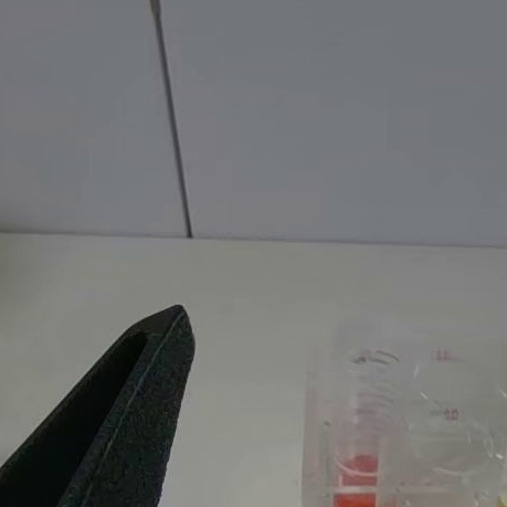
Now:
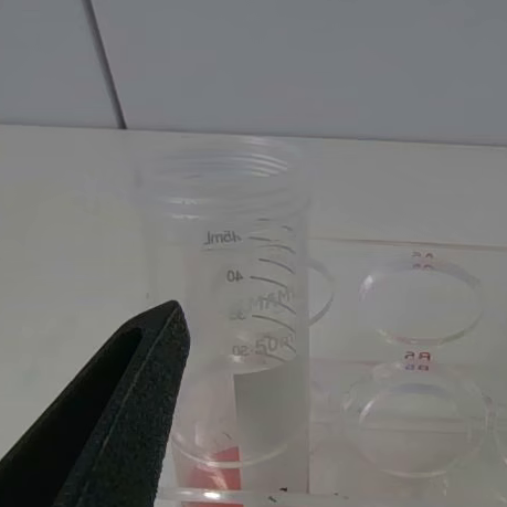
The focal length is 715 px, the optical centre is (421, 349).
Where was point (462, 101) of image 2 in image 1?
[442, 225]
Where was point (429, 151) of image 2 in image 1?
[421, 259]
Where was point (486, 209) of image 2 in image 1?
[463, 301]
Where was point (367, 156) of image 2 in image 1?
[379, 263]
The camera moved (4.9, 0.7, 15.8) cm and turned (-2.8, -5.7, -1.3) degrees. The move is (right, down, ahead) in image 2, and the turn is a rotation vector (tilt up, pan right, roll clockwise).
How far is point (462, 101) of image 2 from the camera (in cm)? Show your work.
In image 1: (442, 225)
Lens distortion: small
Corrected for the turn = (442, 225) rotated by (2.8, 5.7, 1.3) degrees = (517, 189)
Disparity in y = 189 - 101 = 88 px
Pixels from centre = 189 - 349 = -160 px
Depth = (focal length × move down - pixels from centre × move ahead) / disparity = (715 × 0.7 - (-160) × 15.8) / 88 = (500.5 - (-2528)) / 88 = 3028.5 / 88 = 34.4 cm
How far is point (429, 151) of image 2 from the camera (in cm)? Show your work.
In image 1: (421, 259)
Lens distortion: small
Corrected for the turn = (421, 259) rotated by (2.8, 5.7, 1.3) degrees = (495, 224)
Disparity in y = 224 - 151 = 73 px
Pixels from centre = 224 - 349 = -125 px
Depth = (focal length × move down - pixels from centre × move ahead) / disparity = (715 × 0.7 - (-125) × 15.8) / 73 = (500.5 - (-1975)) / 73 = 2475.5 / 73 = 33.9 cm
